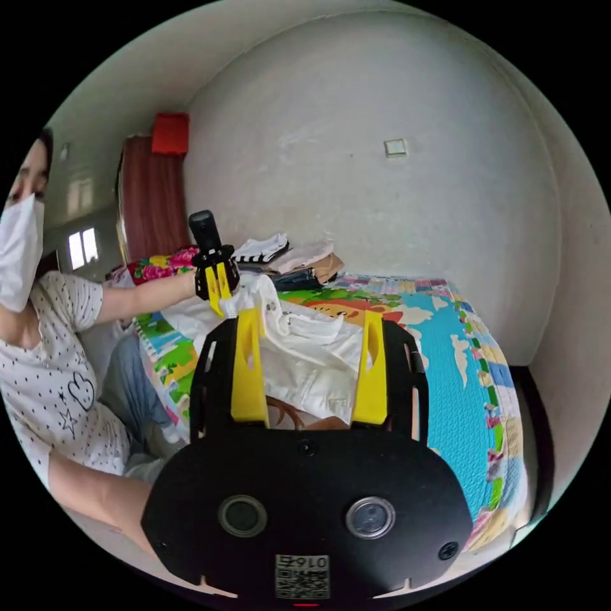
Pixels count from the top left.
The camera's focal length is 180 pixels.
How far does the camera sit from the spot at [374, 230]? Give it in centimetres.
107.0
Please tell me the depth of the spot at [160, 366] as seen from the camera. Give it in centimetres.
46.9
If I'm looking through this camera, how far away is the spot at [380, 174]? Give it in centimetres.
88.6
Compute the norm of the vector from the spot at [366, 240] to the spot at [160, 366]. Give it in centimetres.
129.1
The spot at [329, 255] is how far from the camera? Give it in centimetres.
113.4
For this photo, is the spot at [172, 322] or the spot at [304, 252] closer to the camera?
spot at [172, 322]
